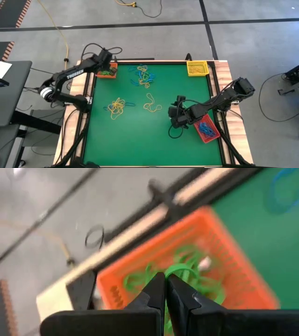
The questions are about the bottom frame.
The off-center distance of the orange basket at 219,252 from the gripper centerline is 6.9 centimetres to the right.
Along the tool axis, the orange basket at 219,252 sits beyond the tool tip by 6.7 centimetres.
